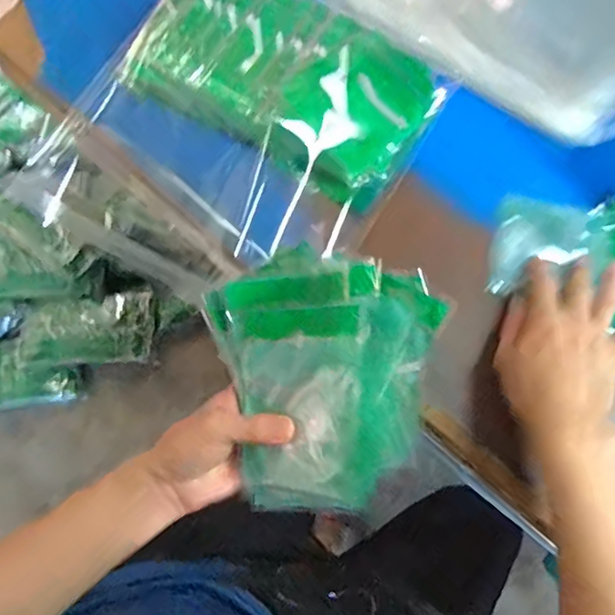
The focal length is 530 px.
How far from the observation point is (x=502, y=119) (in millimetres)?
517

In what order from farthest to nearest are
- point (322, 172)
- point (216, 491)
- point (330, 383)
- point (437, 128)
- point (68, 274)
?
point (68, 274) → point (437, 128) → point (322, 172) → point (216, 491) → point (330, 383)

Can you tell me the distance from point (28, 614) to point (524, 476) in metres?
0.386

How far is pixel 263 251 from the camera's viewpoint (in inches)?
16.92

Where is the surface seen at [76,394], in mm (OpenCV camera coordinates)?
(-500, 192, 1173)

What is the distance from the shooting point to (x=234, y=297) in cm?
41.2

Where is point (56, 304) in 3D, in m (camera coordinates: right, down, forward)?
(-0.525, -0.003, 1.151)

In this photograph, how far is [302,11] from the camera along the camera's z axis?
1.651ft

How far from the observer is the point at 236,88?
0.490 metres

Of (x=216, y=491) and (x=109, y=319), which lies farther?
(x=109, y=319)

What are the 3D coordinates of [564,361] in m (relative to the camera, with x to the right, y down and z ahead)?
(0.187, 0.040, 0.368)

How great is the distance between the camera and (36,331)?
1.186 meters

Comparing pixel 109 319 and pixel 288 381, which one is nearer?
pixel 288 381

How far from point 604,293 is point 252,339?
0.289 metres

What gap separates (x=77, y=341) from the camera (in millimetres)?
1106

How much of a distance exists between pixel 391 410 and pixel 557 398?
117 millimetres

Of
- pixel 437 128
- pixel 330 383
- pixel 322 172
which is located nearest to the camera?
pixel 330 383

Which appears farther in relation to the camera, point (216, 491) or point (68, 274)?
point (68, 274)

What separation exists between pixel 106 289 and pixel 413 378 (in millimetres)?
907

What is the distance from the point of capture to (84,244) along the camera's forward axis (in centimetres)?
109.7

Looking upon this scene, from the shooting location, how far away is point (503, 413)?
0.419m

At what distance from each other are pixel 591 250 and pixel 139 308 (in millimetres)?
908

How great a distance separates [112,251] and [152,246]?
7.8cm
